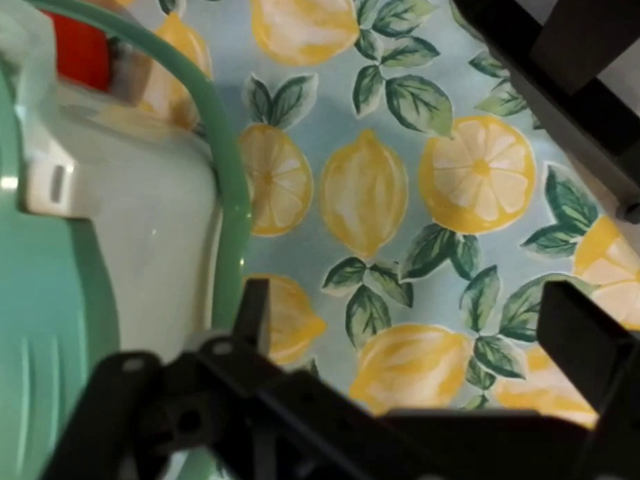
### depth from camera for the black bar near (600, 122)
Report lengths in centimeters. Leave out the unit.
83.2

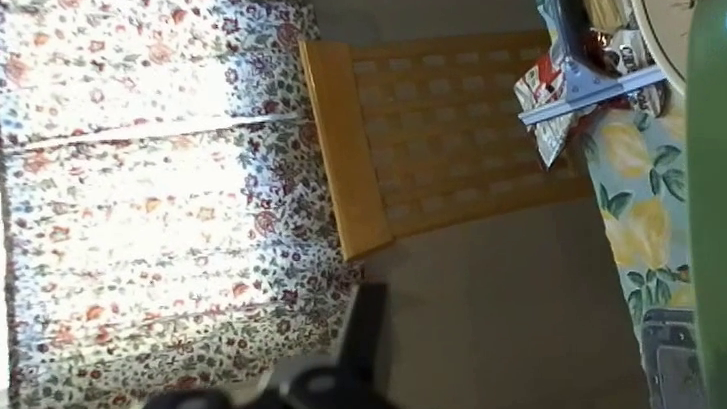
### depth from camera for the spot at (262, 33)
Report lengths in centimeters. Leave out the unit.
168.0

